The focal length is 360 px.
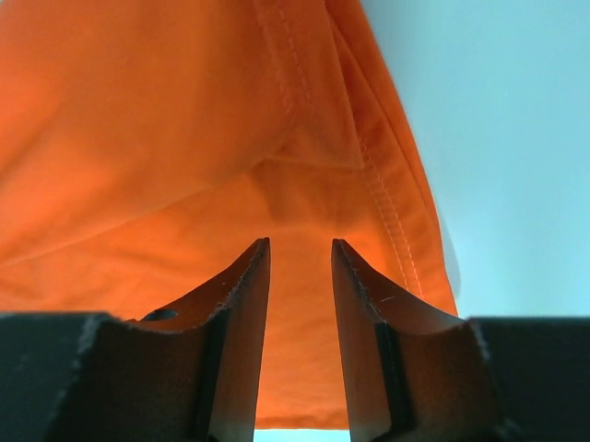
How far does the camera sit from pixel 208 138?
0.491 feet

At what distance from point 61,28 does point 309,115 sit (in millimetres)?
102

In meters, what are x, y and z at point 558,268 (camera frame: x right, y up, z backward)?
(0.126, -0.020, -0.166)

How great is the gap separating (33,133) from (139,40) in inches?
3.38

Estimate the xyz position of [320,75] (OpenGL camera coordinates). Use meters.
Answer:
(0.008, 0.057, -0.130)

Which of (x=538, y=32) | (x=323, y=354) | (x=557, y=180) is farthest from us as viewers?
(x=323, y=354)

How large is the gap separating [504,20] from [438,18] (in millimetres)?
21

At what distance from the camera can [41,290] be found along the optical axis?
258 millimetres

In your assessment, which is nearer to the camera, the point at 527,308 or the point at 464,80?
the point at 464,80

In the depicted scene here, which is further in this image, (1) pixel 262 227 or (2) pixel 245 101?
(1) pixel 262 227

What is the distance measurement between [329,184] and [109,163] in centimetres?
11.1

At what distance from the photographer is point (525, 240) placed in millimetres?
160

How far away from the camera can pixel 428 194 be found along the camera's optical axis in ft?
0.509

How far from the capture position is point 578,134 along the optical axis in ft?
0.419

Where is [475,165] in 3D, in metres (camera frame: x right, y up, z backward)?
(0.073, 0.026, -0.143)

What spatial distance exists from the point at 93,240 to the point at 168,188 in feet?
0.267

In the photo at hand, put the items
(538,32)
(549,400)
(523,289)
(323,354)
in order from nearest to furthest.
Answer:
1. (549,400)
2. (538,32)
3. (523,289)
4. (323,354)

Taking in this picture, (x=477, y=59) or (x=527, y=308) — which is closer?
(x=477, y=59)

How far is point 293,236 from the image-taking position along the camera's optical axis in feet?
0.598

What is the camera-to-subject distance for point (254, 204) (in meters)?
0.175

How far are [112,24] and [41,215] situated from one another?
0.136 metres

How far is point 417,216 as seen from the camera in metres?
0.160

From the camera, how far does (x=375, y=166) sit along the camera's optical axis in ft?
0.491
